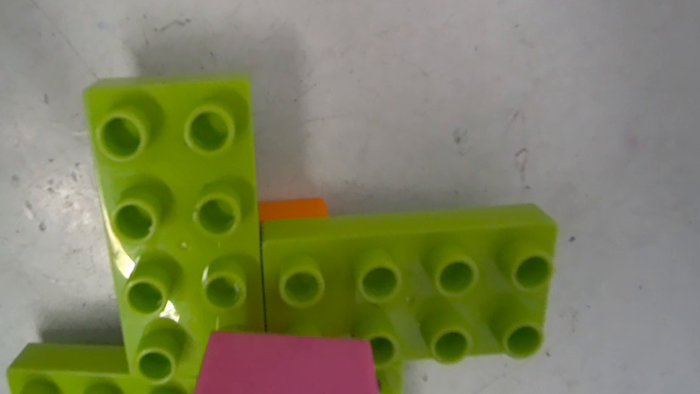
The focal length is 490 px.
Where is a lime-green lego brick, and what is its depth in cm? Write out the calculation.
Pixel: (168, 127)
Edges: (166, 79), (189, 377)
Apparent span = √((189 − 166)² + (377 − 79)²) = 299 px
Actual span ≈ 6.1 cm
Depth = focal length × actual span / apparent span = 490 × 6.1 / 299 = 10.0 cm
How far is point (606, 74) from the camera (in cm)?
11.5
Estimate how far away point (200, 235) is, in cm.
9.9
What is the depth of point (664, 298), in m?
0.135
